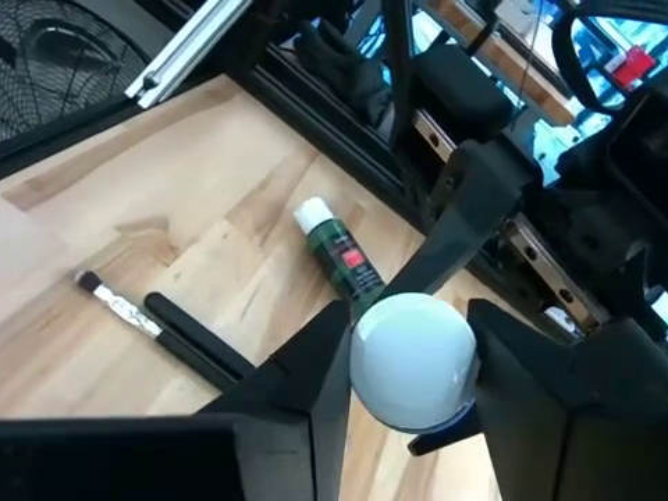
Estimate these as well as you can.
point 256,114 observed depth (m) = 0.427
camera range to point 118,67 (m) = 0.861
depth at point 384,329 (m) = 0.090
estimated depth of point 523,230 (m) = 0.166
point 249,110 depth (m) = 0.426
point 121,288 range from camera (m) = 0.265
